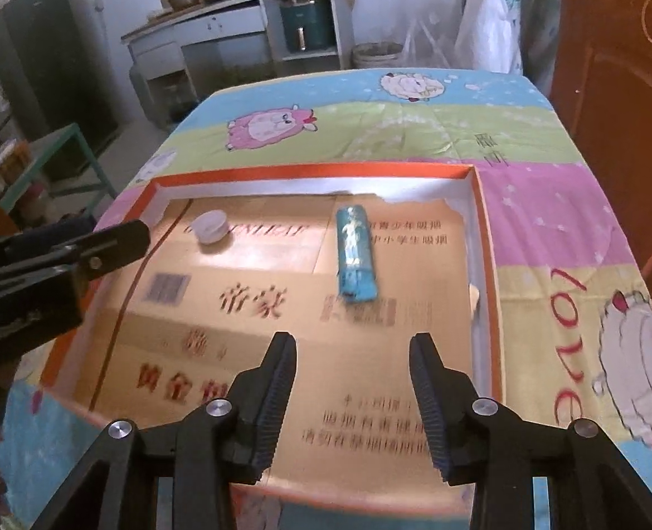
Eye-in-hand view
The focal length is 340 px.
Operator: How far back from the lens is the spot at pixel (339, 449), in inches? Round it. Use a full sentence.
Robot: Measured from the camera, the spot at pixel (339, 449) is 6in away.
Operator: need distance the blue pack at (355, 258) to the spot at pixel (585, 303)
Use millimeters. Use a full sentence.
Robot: The straight-line distance between the blue pack at (355, 258) and the spot at pixel (585, 303) is 162mm.
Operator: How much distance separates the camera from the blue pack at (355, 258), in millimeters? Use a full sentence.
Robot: The z-distance from the camera to the blue pack at (355, 258) is 218mm.
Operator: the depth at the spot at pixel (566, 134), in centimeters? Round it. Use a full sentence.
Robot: From where the picture was taken, the spot at pixel (566, 134) is about 30cm away.
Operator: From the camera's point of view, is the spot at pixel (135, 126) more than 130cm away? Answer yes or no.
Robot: Yes
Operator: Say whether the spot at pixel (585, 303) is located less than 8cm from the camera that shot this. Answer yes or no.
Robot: No
